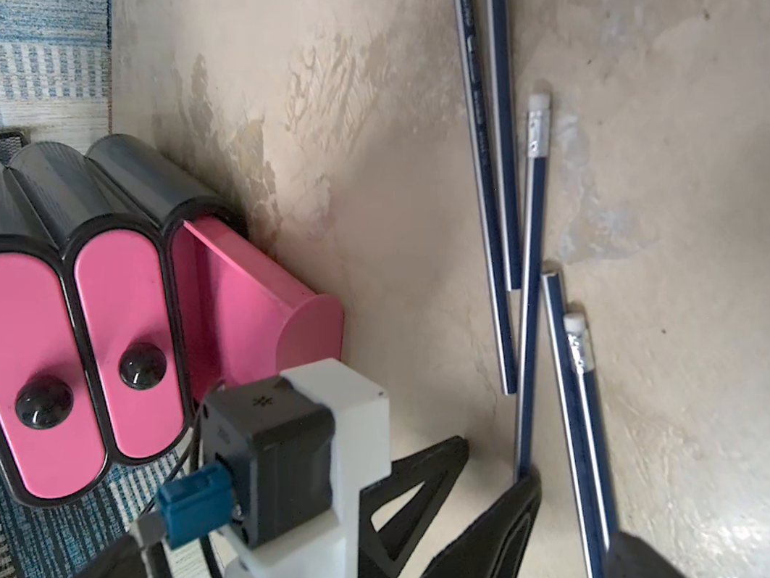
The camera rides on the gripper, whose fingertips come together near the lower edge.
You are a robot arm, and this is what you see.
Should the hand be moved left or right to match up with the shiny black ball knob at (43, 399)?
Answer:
left
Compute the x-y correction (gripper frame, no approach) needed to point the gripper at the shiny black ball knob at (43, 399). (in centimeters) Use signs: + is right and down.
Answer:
-20.8, 10.3
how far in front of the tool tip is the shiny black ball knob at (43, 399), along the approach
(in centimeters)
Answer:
17.8
